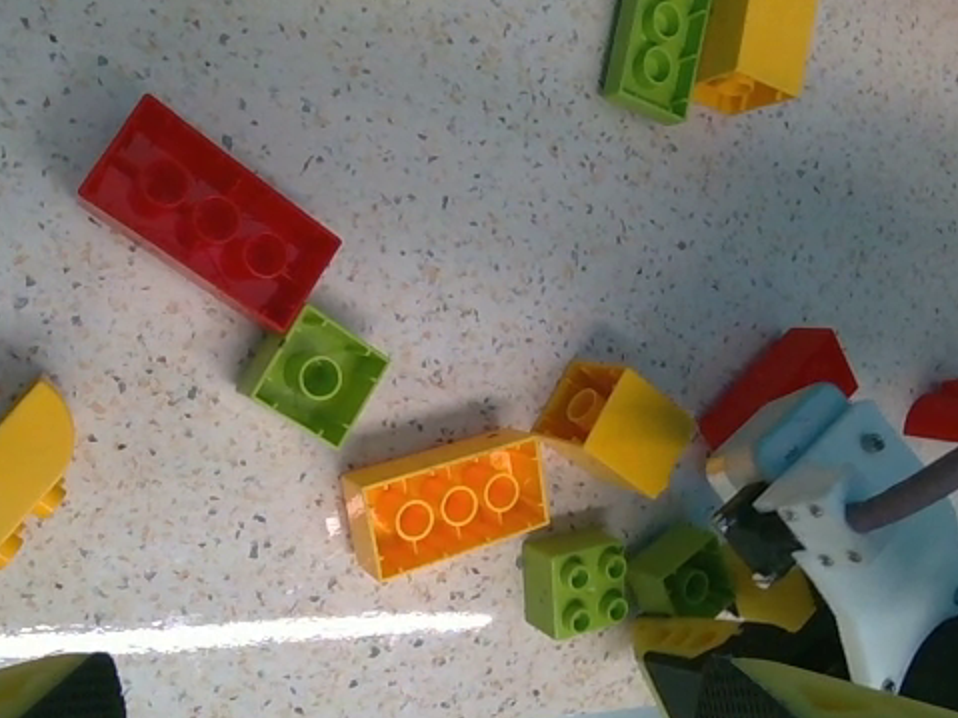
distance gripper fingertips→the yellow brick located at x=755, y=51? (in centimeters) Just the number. 26.2
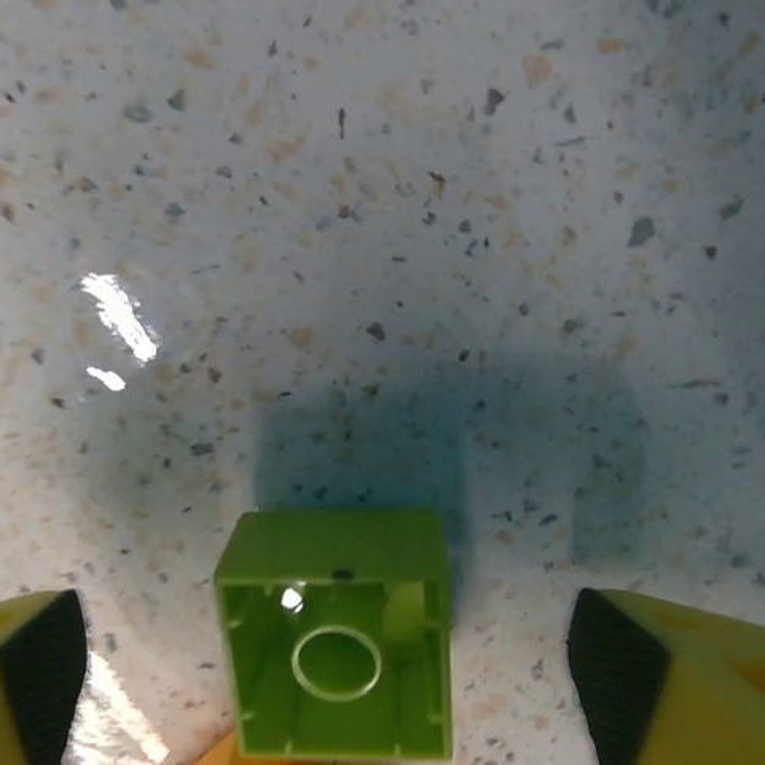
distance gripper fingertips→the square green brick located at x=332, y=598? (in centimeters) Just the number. 0.6
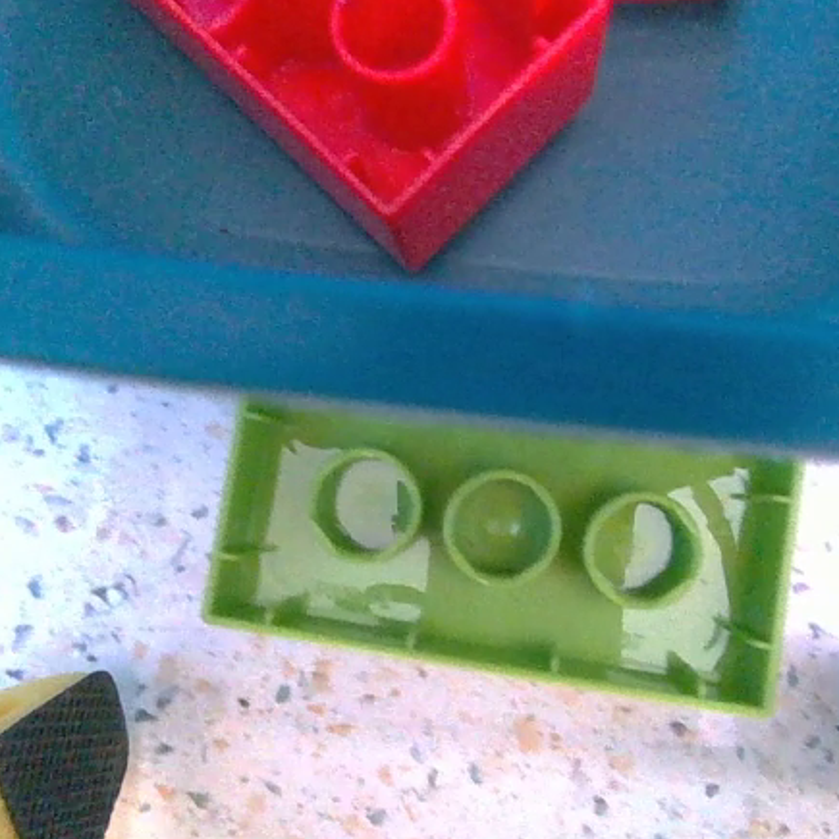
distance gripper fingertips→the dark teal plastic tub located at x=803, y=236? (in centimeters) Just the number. 7.1
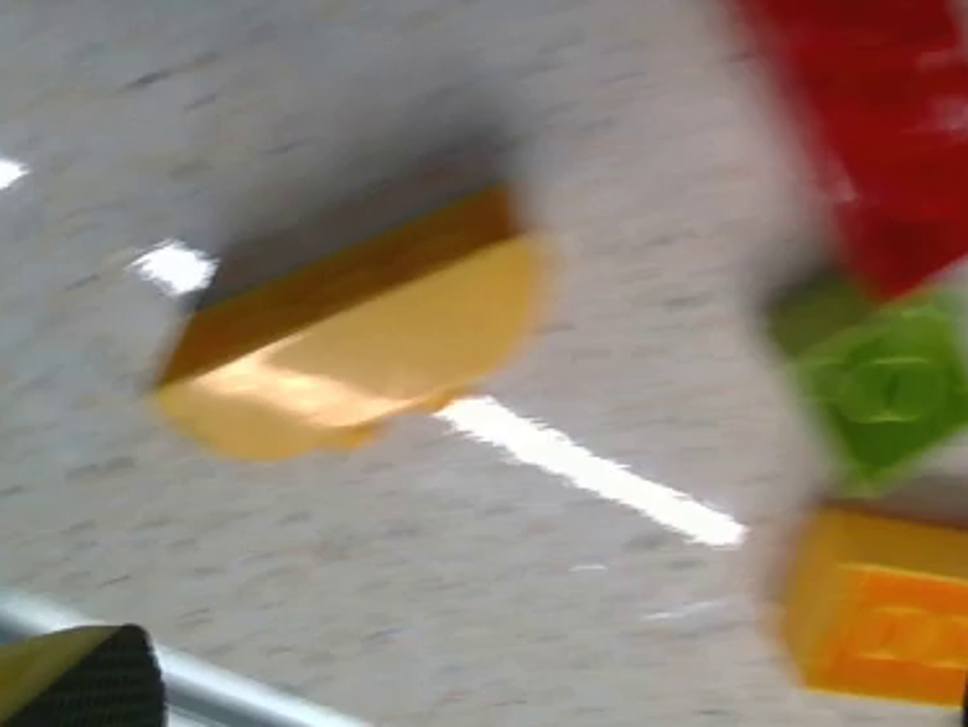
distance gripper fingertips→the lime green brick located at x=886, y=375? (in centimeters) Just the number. 10.6
